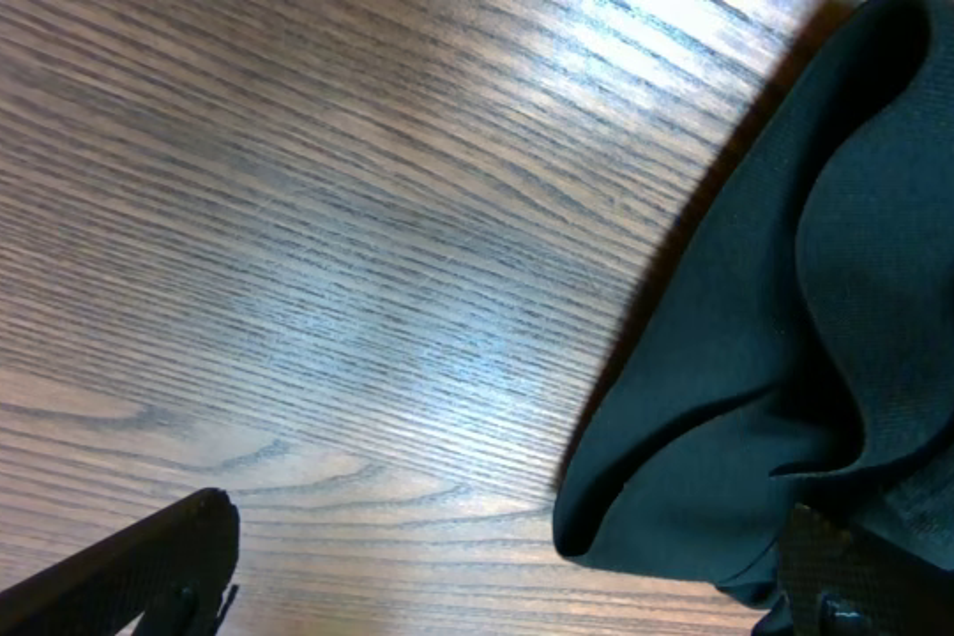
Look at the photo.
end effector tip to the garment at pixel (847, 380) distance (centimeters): 12.3
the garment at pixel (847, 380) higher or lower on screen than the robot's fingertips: higher
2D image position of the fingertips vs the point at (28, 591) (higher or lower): higher
